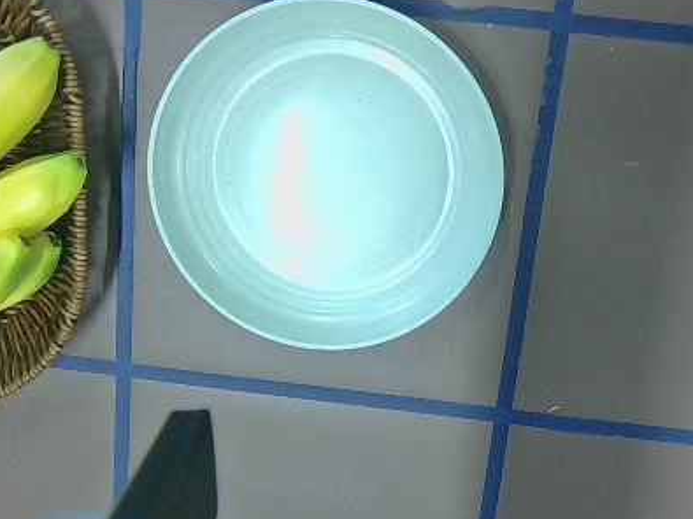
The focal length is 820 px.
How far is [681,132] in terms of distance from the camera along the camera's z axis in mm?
441

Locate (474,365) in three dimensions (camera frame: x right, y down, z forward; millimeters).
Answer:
(78, 64, 496)

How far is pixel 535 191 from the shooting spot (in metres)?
0.461

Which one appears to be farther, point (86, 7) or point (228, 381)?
point (228, 381)

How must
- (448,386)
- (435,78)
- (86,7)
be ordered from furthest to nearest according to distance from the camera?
(448,386)
(86,7)
(435,78)

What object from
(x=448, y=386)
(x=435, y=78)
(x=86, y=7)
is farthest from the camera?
(x=448, y=386)

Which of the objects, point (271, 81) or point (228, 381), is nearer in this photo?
point (271, 81)

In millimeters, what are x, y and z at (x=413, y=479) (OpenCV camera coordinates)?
(42, 139, 524)

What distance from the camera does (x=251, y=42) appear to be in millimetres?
441

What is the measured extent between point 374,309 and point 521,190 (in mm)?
109

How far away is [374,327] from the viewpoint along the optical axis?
476 mm

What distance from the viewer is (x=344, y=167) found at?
46.5 centimetres

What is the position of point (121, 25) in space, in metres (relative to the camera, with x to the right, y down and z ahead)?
(-0.126, -0.132, 0.466)

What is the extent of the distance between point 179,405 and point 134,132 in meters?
0.174

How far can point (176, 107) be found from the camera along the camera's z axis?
1.483ft

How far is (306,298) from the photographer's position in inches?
19.13

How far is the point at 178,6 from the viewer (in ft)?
1.504

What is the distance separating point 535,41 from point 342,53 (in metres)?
0.106

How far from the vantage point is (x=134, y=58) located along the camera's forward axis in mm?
470

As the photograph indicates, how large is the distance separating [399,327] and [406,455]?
97 millimetres

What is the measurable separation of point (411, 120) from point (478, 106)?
0.040 metres

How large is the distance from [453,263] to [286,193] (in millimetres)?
104

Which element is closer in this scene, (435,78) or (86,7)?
(435,78)
